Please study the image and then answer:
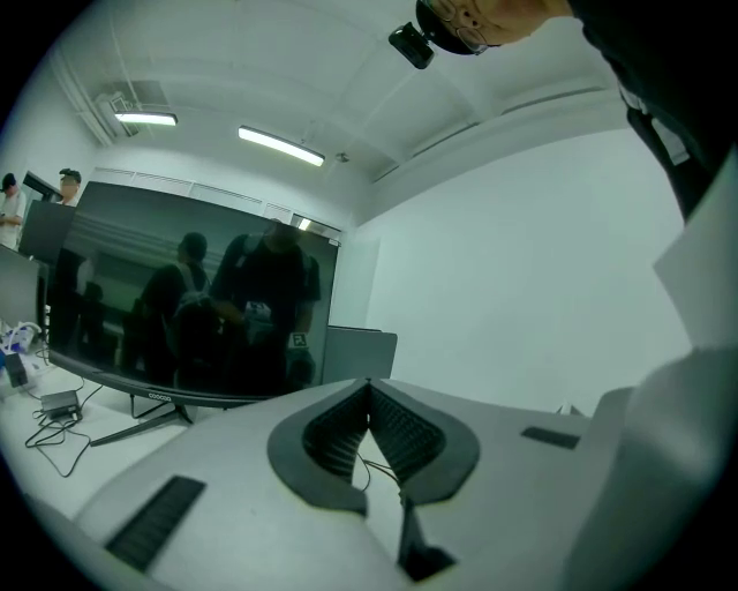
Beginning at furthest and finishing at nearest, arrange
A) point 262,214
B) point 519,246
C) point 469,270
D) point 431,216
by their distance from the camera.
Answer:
point 262,214 → point 431,216 → point 469,270 → point 519,246

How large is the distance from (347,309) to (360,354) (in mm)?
2217

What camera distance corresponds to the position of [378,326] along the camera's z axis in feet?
6.813

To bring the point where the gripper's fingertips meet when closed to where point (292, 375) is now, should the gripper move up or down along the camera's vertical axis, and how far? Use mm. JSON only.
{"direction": "down", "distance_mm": 113}

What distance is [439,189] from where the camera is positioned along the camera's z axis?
1597 mm

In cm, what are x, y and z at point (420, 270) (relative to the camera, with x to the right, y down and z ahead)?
(52.0, -23.8, 169.6)

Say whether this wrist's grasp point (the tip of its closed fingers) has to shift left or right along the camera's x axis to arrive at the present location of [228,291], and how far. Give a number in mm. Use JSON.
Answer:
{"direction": "left", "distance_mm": 253}

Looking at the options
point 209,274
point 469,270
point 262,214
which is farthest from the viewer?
point 262,214

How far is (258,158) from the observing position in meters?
1.966

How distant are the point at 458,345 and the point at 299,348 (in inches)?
51.59

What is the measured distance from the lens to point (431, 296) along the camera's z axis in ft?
5.085

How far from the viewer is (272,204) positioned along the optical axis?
7.228 ft

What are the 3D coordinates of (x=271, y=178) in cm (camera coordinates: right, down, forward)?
(-145.5, -174.6, 213.0)

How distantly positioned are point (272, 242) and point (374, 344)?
0.413m

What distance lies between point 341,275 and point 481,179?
2.384 meters

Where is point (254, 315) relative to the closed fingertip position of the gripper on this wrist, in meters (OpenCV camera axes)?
(-0.217, -0.014, 0.175)

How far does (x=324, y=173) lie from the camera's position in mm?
2557

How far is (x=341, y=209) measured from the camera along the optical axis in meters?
2.803

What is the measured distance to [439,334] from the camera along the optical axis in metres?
1.421

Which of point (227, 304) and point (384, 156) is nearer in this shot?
point (227, 304)

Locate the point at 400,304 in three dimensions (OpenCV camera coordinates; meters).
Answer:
(0.346, 0.105, 1.846)

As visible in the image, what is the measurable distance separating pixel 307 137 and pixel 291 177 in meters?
0.693

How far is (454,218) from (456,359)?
48.77 inches

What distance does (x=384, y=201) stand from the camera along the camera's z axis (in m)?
2.730

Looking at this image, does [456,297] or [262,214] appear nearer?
[456,297]

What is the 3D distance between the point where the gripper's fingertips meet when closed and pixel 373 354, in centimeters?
46.5
